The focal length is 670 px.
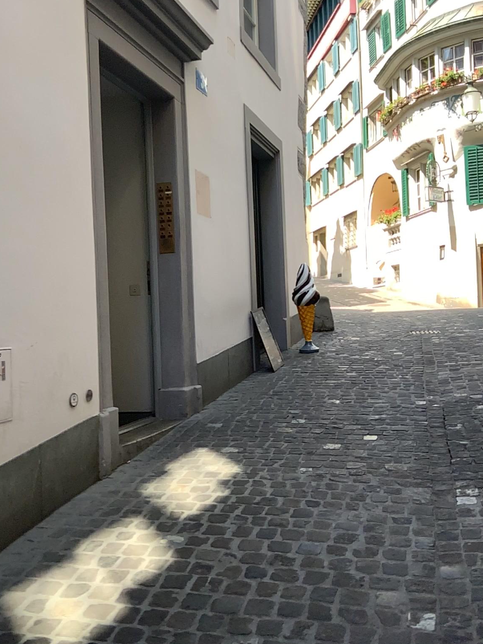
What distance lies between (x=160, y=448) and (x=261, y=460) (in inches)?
27.7

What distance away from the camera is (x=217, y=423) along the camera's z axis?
14.9 feet

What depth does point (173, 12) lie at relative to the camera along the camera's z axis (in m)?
4.54

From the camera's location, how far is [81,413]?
347 cm

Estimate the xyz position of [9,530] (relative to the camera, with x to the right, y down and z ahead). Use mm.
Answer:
(-956, 858, 2837)

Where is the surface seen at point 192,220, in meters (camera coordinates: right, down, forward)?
(-0.36, -0.75, 4.97)

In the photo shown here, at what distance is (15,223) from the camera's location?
2.92 m

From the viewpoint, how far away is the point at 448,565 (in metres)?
2.44

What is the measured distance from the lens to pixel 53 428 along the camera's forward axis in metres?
3.20

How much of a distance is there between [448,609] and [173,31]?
157 inches

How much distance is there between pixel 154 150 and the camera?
4.94 m

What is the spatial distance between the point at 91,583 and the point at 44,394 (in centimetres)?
99

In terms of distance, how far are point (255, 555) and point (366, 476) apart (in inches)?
37.5

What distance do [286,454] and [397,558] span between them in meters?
1.30

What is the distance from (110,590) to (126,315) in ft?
9.25

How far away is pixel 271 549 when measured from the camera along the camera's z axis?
2632 millimetres

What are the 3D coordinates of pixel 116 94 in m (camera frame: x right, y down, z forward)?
(-0.85, -1.56, 4.60)

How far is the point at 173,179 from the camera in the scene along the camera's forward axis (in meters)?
4.87
